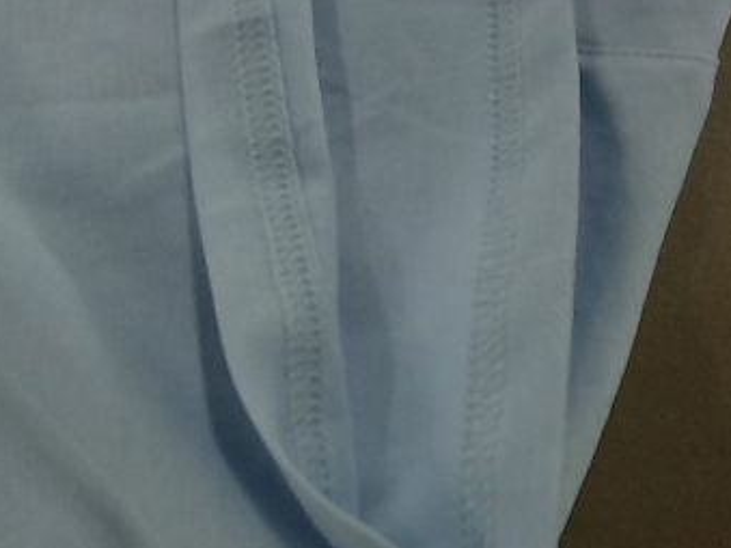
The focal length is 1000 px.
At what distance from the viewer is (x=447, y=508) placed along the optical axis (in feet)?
0.59

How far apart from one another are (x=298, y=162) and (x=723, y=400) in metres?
0.10

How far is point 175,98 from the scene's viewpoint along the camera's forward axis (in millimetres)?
217

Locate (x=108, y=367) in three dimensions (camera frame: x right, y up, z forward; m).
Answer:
(-0.050, -0.018, 0.198)

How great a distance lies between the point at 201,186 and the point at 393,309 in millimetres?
47

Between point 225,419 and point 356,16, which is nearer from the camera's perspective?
point 225,419

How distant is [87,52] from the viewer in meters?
0.22

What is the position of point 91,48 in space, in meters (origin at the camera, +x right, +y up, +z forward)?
(-0.059, 0.049, 0.221)

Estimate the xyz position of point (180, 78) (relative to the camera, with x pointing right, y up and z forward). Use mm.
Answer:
(-40, 42, 218)

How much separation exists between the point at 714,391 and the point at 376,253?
0.241 ft

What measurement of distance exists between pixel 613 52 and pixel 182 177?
0.10m

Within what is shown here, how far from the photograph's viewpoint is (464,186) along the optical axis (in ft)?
0.68

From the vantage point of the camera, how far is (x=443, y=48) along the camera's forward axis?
21.6cm

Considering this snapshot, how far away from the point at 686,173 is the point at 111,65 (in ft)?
0.41

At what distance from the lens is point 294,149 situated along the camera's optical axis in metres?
0.21

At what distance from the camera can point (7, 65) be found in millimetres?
221

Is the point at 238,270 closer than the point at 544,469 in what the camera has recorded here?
No

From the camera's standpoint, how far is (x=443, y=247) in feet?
0.67

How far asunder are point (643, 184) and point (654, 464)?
57mm

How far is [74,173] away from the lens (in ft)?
0.70

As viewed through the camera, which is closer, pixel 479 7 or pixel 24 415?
pixel 24 415
